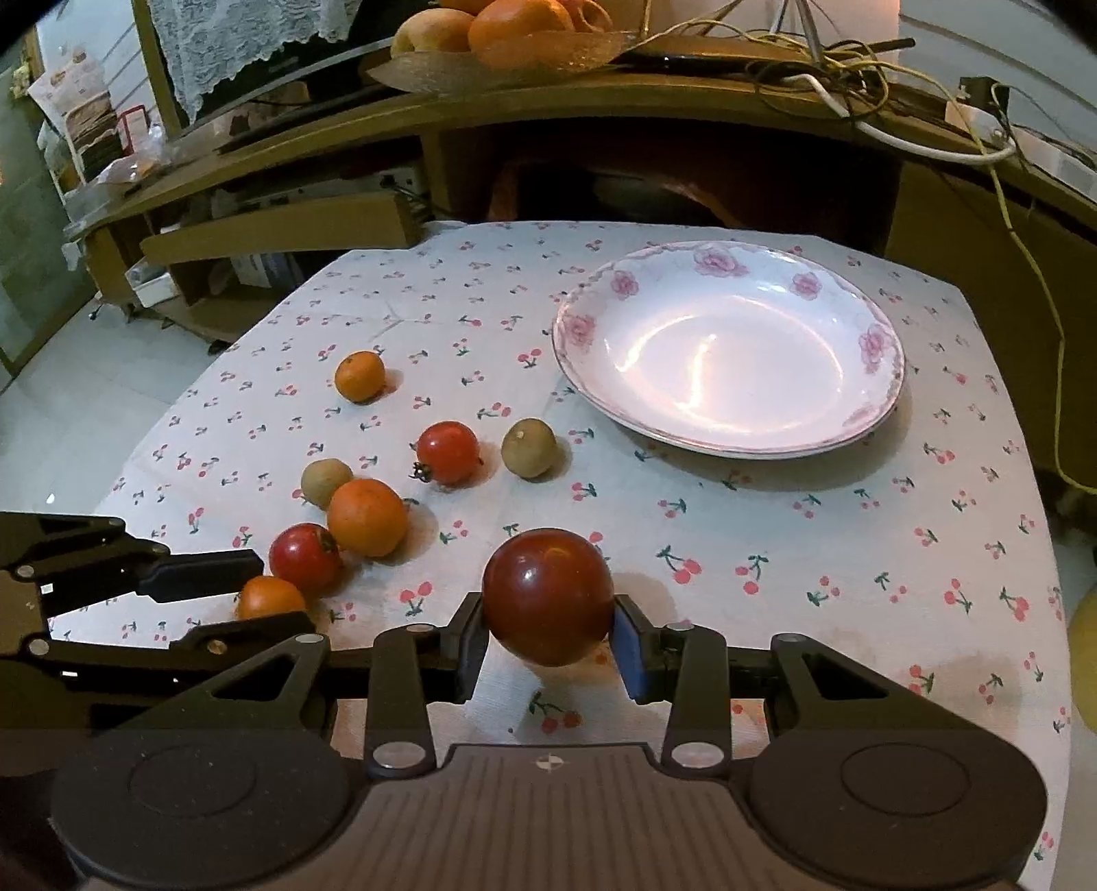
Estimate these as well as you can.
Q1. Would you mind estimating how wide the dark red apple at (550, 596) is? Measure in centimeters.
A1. 3.4cm

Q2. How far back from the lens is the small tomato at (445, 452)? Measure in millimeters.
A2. 223mm

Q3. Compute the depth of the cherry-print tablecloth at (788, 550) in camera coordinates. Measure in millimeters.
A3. 186mm

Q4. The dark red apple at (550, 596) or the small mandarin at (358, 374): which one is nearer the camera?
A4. the dark red apple

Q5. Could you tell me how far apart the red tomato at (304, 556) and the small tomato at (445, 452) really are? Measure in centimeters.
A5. 7.7cm

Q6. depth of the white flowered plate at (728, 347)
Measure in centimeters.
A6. 25.9cm

